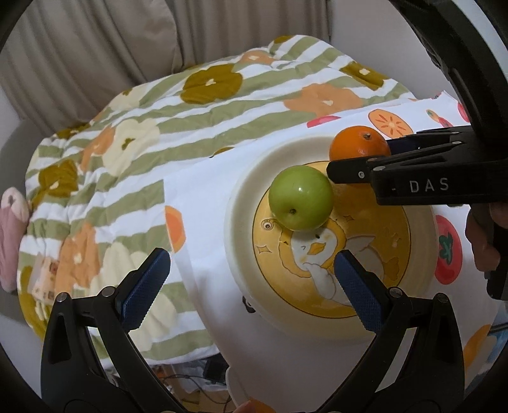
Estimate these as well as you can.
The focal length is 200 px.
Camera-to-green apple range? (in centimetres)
13.8 cm
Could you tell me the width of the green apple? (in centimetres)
5.1 cm
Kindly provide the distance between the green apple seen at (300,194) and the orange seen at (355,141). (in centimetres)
6.2 cm
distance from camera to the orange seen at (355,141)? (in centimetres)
13.5 cm
